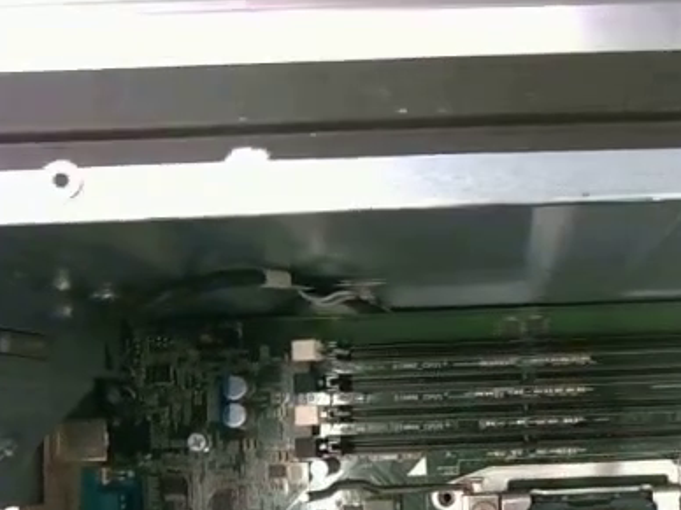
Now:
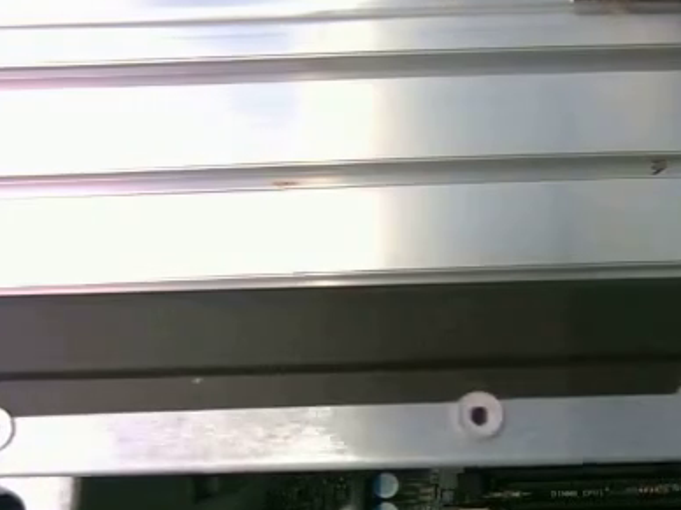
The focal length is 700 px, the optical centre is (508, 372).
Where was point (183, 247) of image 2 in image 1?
hidden
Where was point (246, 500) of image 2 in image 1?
[64, 375]
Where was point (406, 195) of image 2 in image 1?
hidden
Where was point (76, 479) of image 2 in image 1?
out of view
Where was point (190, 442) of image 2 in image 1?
out of view
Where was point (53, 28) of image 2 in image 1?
out of view
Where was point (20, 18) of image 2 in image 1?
out of view
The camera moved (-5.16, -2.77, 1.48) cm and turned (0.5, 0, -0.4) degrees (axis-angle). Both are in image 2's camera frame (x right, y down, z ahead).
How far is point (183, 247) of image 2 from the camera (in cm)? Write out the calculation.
In image 1: hidden, so can't triangulate
Depth by eye ≈ 24.6 cm
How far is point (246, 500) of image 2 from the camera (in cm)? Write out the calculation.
In image 1: (64, 375)
Lens distortion: small
Without the rotation = (64, 375) rotated by (-0.5, 0, 0.4) degrees = (64, 378)
Shift in x = 64 − 246 = -182 px
Pixels from centre = 64 − 508 = -444 px
Depth = (focal length × move right − pixels from centre × move ahead) / shift = (700 × (-5.16) − (-444) × 1.48) / (-182) = (-3612 − (-657.12)) / (-182) = -2954.88 / (-182) = 16.2 cm
